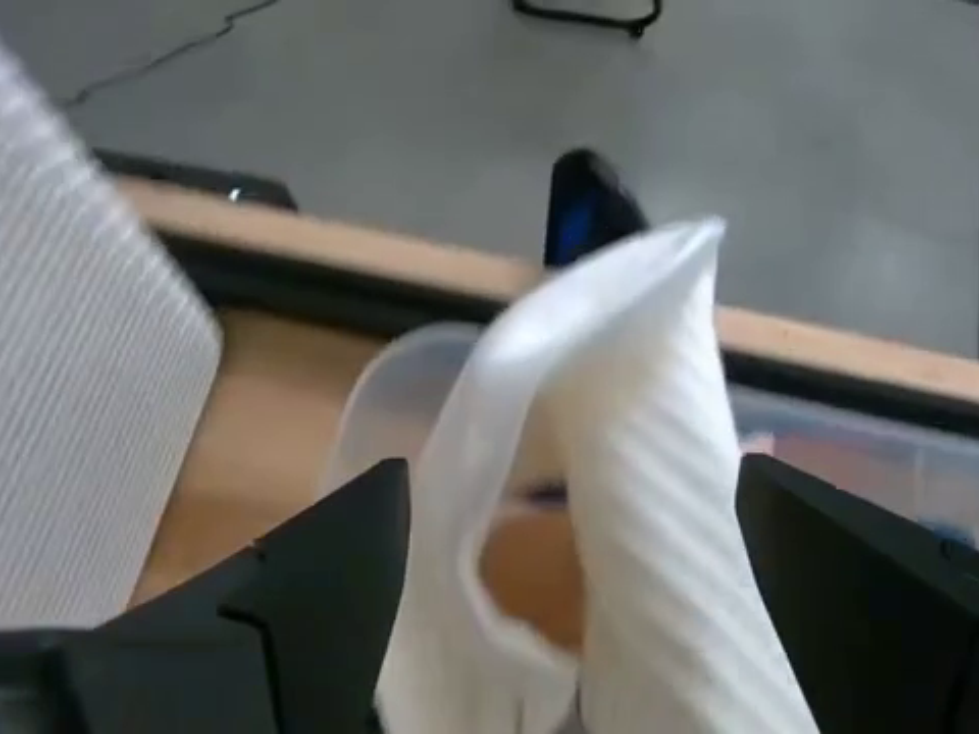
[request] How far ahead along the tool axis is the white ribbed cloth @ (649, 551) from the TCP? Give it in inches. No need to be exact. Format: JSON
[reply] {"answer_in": 2}
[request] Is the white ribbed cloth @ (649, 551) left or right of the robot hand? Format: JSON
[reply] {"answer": "right"}
